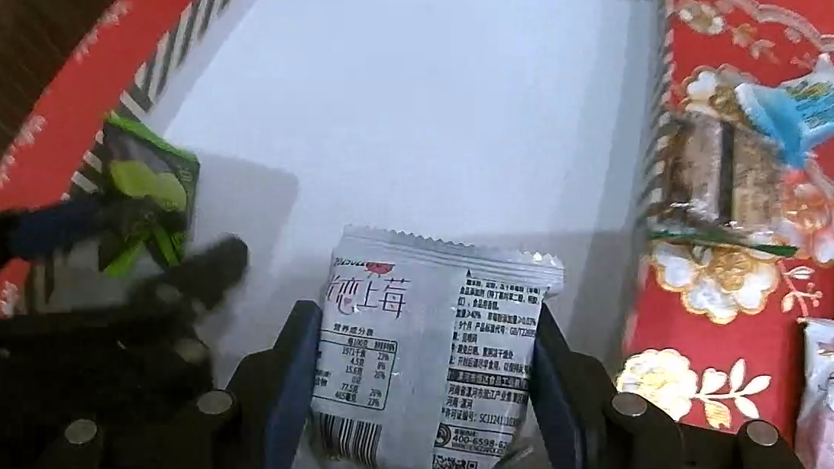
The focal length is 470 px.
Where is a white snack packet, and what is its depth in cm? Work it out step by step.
Position in the image: (427, 339)
Endpoints: (319, 345), (528, 376)
Size in the image = √((528 − 319)² + (376 − 345)²) = 211 px
Physical size ≈ 4.8 cm
Depth = focal length × physical size / size in the image = 470 × 4.8 / 211 = 10.7 cm
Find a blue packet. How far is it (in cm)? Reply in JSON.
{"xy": [800, 111], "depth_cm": 15.9}
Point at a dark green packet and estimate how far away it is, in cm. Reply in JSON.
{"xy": [147, 167], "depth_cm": 16.3}
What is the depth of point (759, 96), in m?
0.17
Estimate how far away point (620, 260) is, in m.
0.16
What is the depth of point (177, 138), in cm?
21.3
